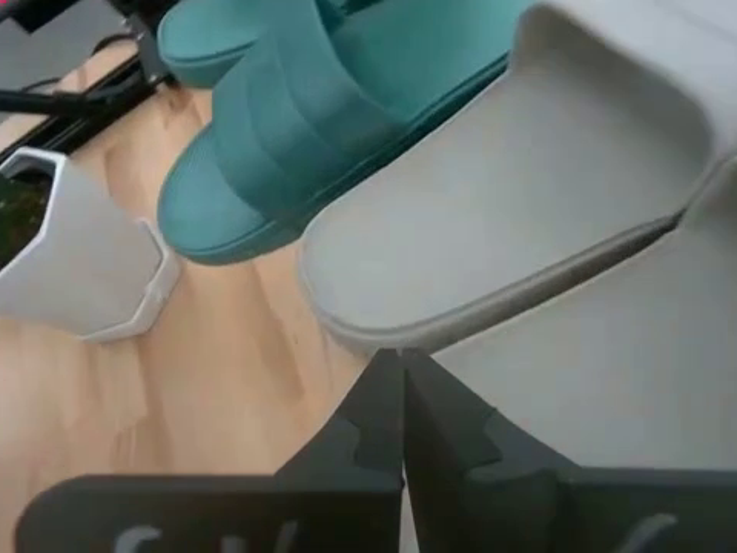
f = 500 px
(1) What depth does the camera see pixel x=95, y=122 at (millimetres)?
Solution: 644 millimetres
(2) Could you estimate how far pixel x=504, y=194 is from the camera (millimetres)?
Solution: 191 millimetres
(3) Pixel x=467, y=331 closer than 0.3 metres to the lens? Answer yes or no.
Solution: yes
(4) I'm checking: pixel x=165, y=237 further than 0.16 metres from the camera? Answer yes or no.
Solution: yes
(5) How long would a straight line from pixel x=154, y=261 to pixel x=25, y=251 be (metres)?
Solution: 0.121 metres
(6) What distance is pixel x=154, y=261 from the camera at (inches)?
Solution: 18.1 inches
